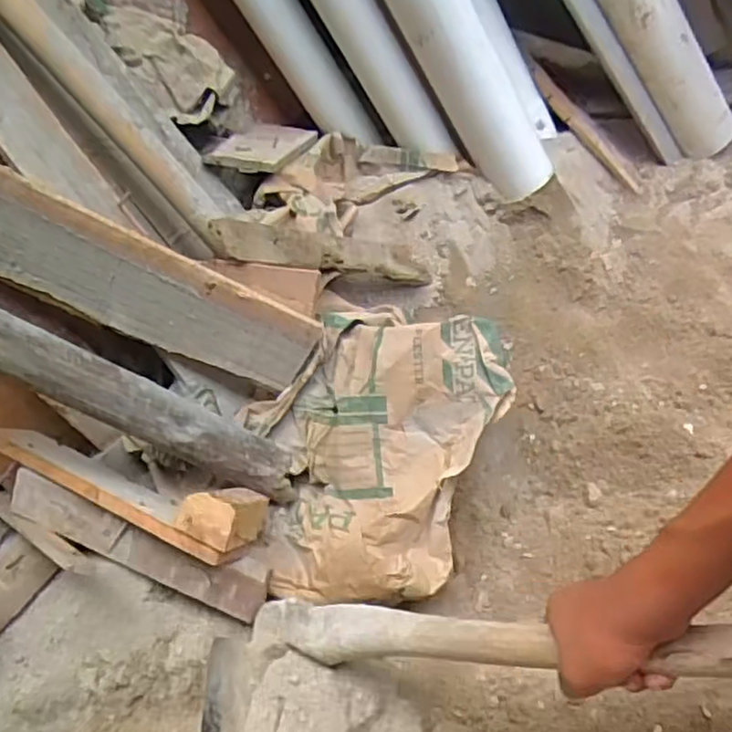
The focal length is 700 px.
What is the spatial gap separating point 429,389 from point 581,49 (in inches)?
32.34

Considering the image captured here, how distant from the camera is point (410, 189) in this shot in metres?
1.160

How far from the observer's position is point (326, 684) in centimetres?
68.2

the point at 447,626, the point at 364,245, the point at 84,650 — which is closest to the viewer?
the point at 447,626

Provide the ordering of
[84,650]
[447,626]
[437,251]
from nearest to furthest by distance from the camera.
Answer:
[447,626] < [84,650] < [437,251]

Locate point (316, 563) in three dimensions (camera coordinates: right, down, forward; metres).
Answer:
(-0.056, 0.222, 0.787)

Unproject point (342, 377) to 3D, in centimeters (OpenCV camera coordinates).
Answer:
(-2.8, 1.4, 85.5)

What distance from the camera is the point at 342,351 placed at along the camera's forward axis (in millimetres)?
883

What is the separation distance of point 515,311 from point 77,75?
2.333 feet

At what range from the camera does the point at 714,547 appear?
388 mm

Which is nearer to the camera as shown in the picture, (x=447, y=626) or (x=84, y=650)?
(x=447, y=626)

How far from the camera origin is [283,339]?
2.769 feet

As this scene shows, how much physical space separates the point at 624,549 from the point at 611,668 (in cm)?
35.4

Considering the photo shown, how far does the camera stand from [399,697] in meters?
0.730

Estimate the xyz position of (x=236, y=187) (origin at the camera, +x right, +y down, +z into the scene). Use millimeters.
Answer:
(-204, -282, 1109)

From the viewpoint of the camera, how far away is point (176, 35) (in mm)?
1015

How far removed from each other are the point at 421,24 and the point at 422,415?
0.600 meters

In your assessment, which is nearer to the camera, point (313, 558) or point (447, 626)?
point (447, 626)

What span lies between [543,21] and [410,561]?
3.119 ft

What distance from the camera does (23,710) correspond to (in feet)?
2.447

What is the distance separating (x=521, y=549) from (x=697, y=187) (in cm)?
79.8

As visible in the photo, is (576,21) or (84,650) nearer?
(84,650)

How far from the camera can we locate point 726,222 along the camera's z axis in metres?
1.231
